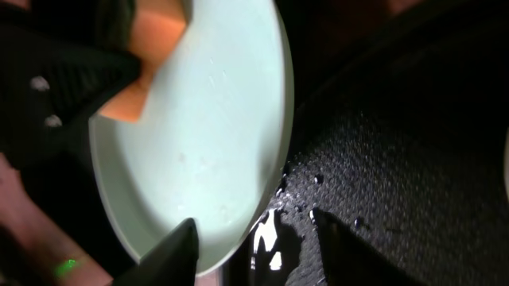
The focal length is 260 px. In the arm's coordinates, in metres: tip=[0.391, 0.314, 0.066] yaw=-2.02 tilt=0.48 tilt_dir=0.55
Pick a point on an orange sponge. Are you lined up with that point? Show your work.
Orange sponge: pixel (160, 18)
Where the gripper would land: (298, 181)
Error right in the picture ≈ -0.080 m
Error up in the picture ≈ 0.096 m
Picture right, in the arm's axes = (cos(yaw), sin(yaw)) = (cos(-2.02), sin(-2.02)) = (-0.434, -0.901)
Picture up, in the arm's axes = (-sin(yaw), cos(yaw)) = (0.901, -0.434)
Move = error right · picture right + error up · picture up = -0.080 · (-0.434, -0.901) + 0.096 · (0.901, -0.434) = (0.121, 0.030) m
New position = tip + move = (0.391, 0.314) + (0.121, 0.030) = (0.512, 0.344) m
Distance to move = √(0.121² + 0.030²) = 0.125 m
Lined up (within 0.02 m)? 0.125 ≥ 0.02, so no
